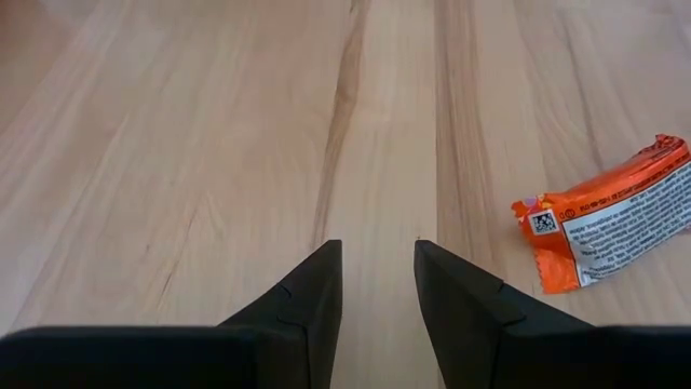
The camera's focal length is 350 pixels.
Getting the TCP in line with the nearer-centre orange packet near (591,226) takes 77 millimetres to the right and 3 millimetres up.
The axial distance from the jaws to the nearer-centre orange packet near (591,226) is 18 millimetres.
